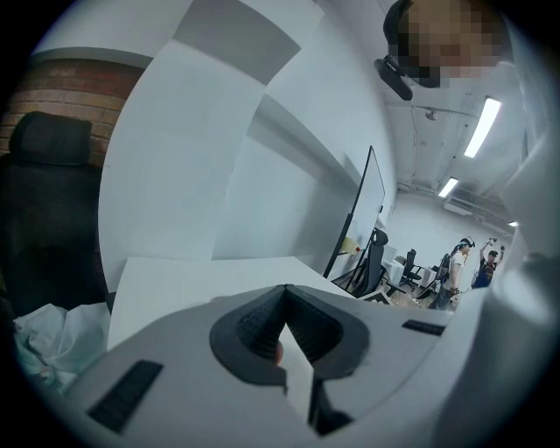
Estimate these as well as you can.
Operator: From where this photo was taken, how far away is the point at x=379, y=177?
(a) 74.4 cm
(b) 117.7 cm
(c) 47.0 cm
(d) 29.7 cm
Robot: (b) 117.7 cm
Operator: Now find how far the point at x=307, y=241 is from the point at x=367, y=241.
(a) 108.0 cm
(b) 61.4 cm
Robot: (a) 108.0 cm
Operator: Estimate the distance from the camera to the point at x=374, y=190.
(a) 177.0 cm
(b) 116.7 cm
Robot: (b) 116.7 cm
Operator: Which is closest to the camera between the point at x=367, y=241 and the point at x=269, y=139?
(a) the point at x=269, y=139
(b) the point at x=367, y=241
Robot: (a) the point at x=269, y=139
